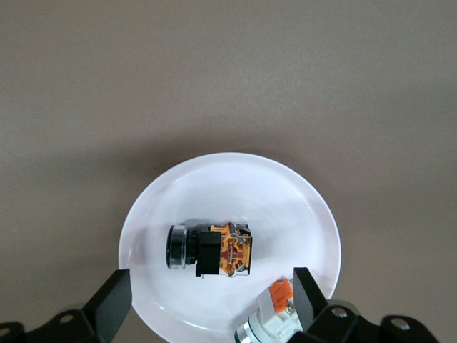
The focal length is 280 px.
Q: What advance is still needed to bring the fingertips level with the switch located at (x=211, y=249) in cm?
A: about 5.3 centimetres
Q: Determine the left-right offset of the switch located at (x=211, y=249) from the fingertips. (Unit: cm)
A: left 0.3 centimetres
